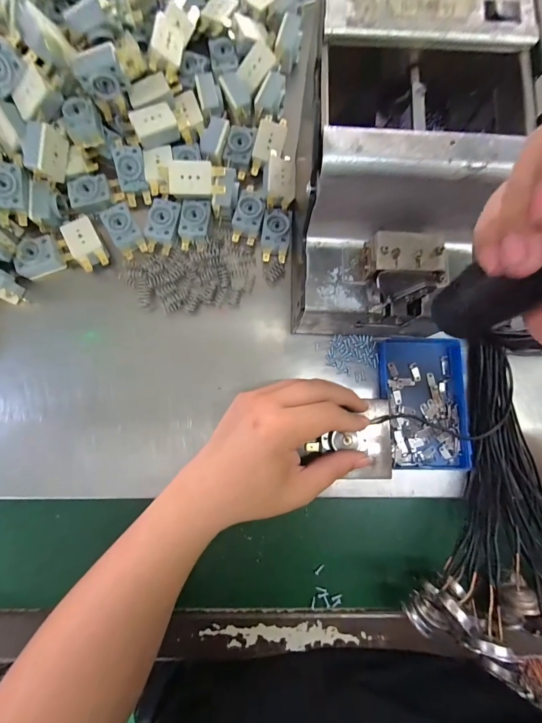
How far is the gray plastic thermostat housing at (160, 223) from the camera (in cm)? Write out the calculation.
Opposite edges: (162, 198), (151, 252)
True size ≈ 5.1 cm
Size in the image = √((162 − 151)² + (252 − 198)²) = 55 px
Focal length ≈ 320 px
Distance = focal length × true size ÷ size in the image = 320 × 5.1 ÷ 55 = 29.7 cm
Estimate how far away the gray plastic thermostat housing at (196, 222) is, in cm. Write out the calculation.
Opposite edges: (196, 199), (187, 250)
True size ≈ 4.9 cm
Size in the image = √((196 − 187)² + (250 − 199)²) = 52 px
Distance = focal length × true size ÷ size in the image = 320 × 4.9 ÷ 52 = 30.2 cm
